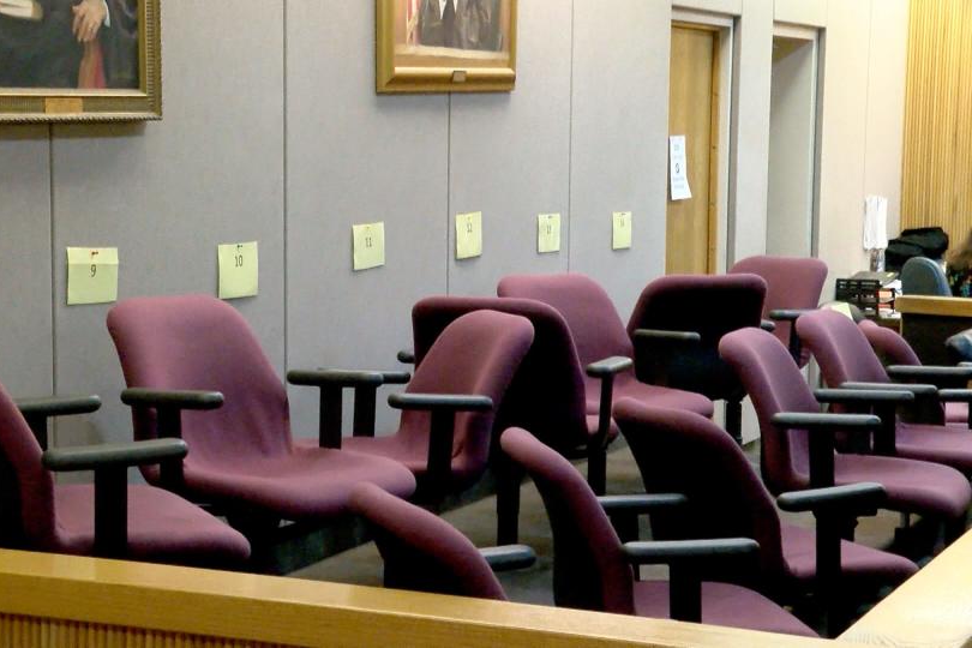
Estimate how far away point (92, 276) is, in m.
4.297
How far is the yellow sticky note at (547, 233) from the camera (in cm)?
666.4
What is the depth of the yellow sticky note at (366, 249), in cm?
544.5
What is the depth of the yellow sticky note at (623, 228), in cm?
726.2
